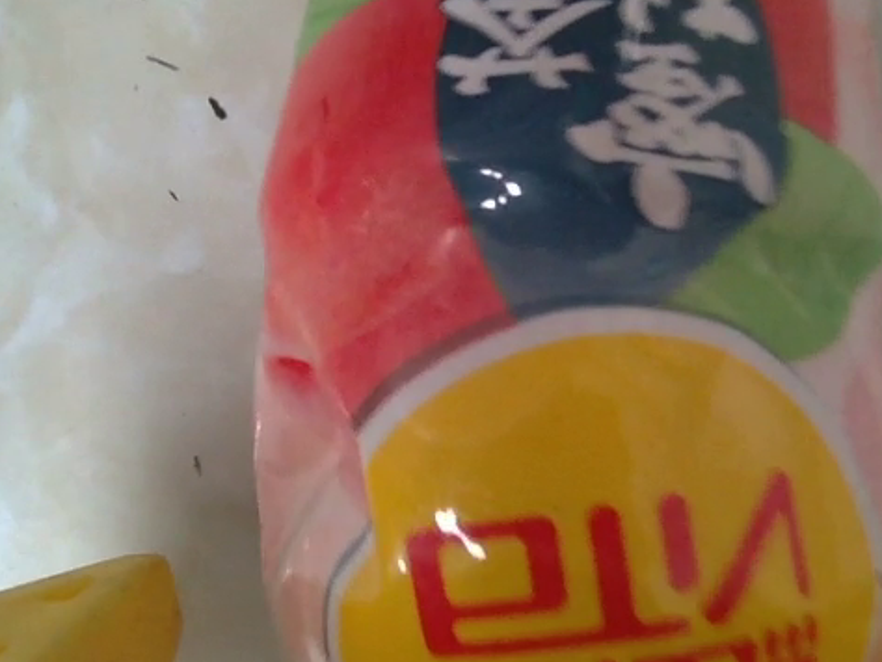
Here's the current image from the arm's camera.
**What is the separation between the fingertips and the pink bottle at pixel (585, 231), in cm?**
5.6

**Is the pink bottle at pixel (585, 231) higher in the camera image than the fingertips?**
yes

